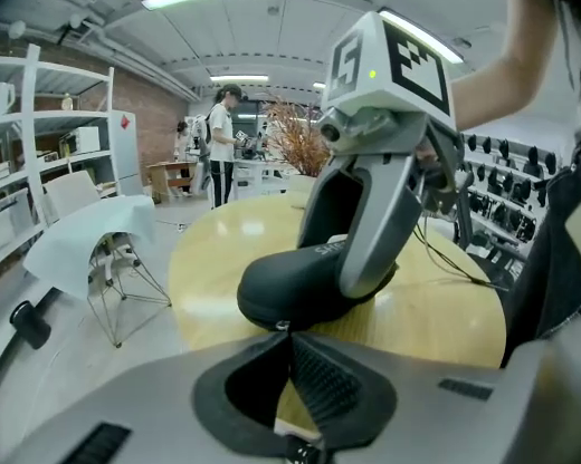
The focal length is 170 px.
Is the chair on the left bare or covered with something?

It is covered with a pale cloth.

Is the surface at <353, 231> more distant from the camera than 0.077 m? (yes/no)

yes

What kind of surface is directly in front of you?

It is a light yellow wooden table with a rounded edge.

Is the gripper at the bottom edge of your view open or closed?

Mostly closed

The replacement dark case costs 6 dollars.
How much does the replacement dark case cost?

The replacement dark case costs 6 dollars.

